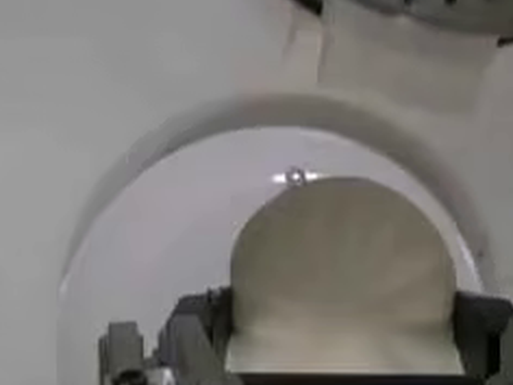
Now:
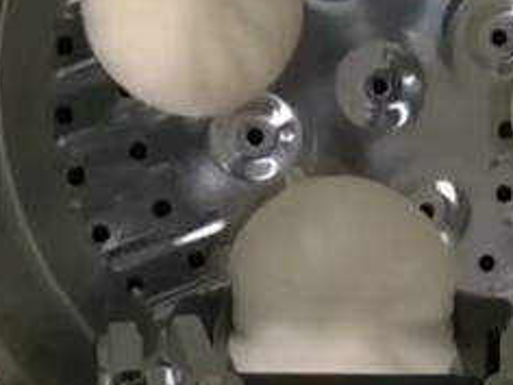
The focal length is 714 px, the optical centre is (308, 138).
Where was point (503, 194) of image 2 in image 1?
out of view
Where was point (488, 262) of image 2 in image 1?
out of view
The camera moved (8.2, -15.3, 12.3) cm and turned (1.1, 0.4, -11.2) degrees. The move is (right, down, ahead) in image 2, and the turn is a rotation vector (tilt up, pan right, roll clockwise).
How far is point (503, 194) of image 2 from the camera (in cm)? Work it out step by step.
In image 1: out of view, so can't triangulate
Depth by eye ≈ 28.3 cm
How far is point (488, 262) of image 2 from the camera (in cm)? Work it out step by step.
In image 1: out of view, so can't triangulate
Depth by eye ≈ 28.4 cm
